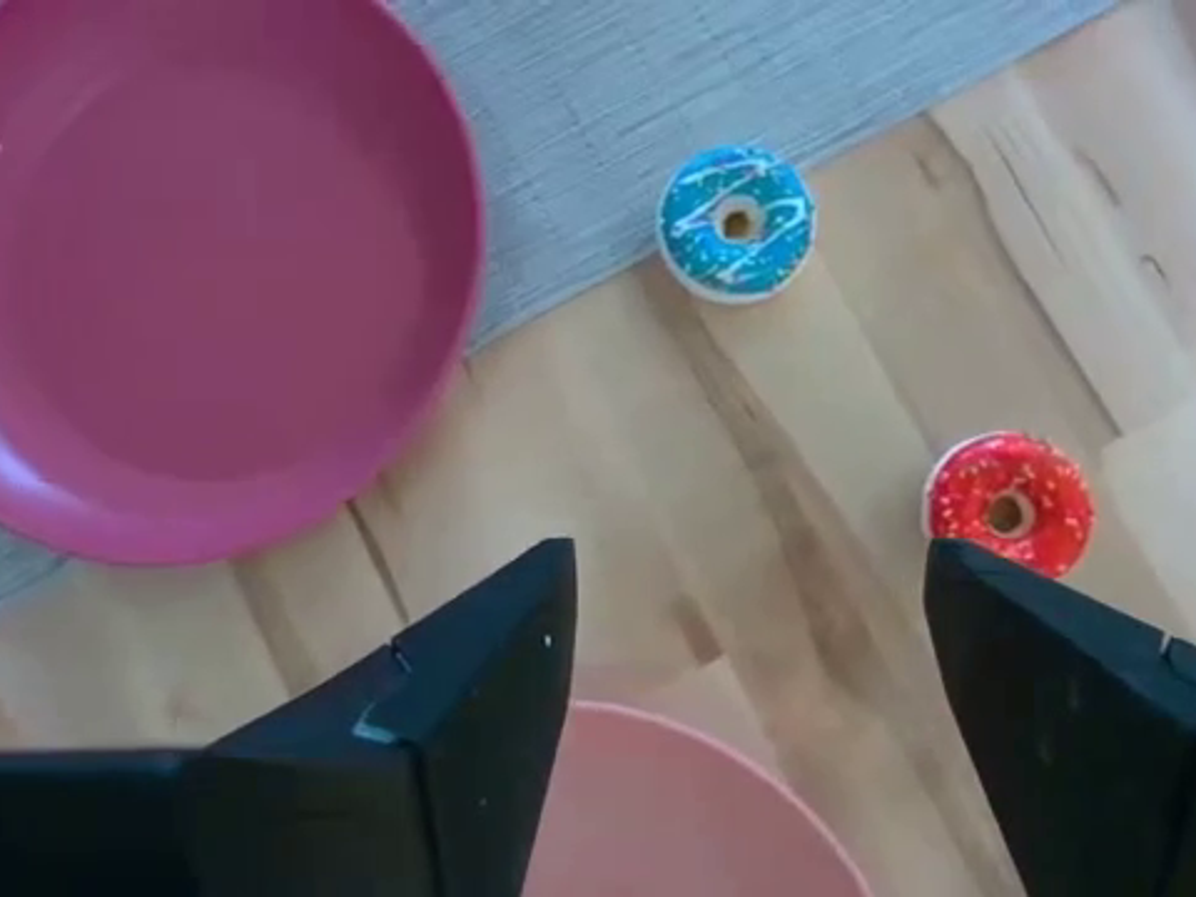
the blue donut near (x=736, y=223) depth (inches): 10
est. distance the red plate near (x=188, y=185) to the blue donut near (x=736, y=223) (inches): 7
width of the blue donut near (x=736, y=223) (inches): 2
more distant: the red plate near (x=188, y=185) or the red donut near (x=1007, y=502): red plate
